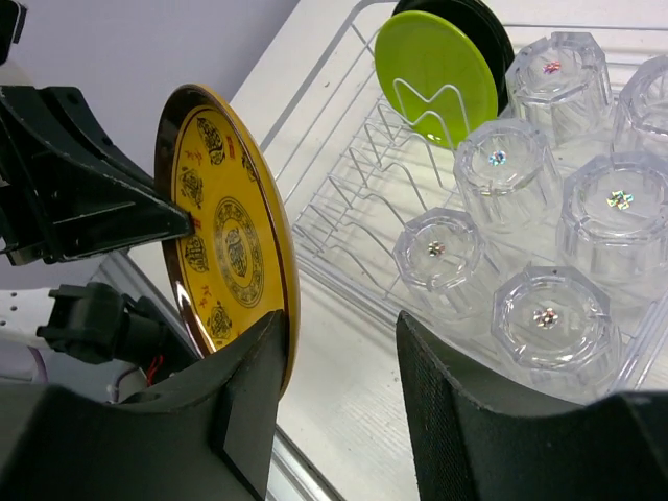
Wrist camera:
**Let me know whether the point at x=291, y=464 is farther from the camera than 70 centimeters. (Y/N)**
N.

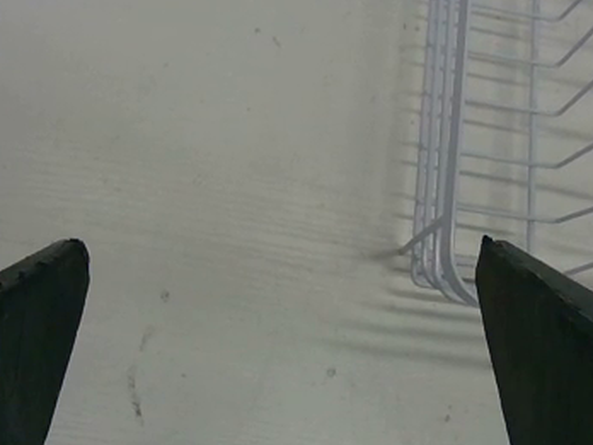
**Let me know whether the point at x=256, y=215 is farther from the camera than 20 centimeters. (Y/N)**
Y.

